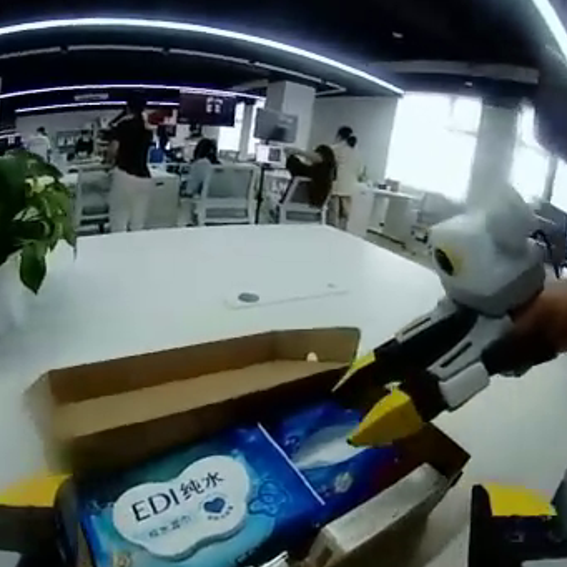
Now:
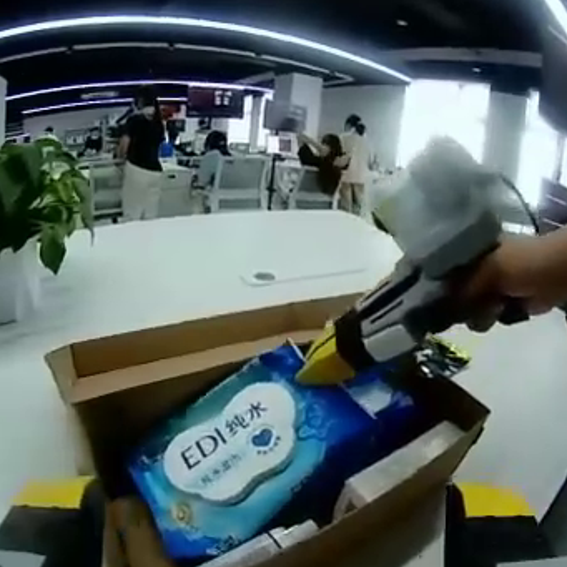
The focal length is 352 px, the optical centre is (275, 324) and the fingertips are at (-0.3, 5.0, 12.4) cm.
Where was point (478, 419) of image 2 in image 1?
[457, 464]
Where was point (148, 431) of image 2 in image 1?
[108, 480]
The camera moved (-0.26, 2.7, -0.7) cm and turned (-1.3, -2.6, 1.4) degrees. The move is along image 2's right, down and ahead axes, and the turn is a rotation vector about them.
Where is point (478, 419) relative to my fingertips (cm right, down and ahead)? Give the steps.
Match in image 1: (457, 464)
Lens distortion: too large to triangulate
Depth by eye ≈ 25.0 cm
Right of the camera ≈ 16.8 cm
Down from the camera ≈ 7.9 cm
From the fingertips = (right, down, depth) − fingertips = (16.8, 7.9, 25.0) − (-0.3, 5.0, 12.4) = (17.1, 2.9, 12.6) cm
Between the fingers? no
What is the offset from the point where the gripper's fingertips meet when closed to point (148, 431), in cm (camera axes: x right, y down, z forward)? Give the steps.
Match in image 1: (108, 480)
Lens distortion: too large to triangulate
Depth by eye ≈ 25.9 cm
Right of the camera ≈ -10.2 cm
Down from the camera ≈ 8.6 cm
From the fingertips = (right, down, depth) − fingertips = (-10.2, 8.6, 25.9) − (-0.3, 5.0, 12.4) = (-9.9, 3.6, 13.5) cm
Between the fingers? no
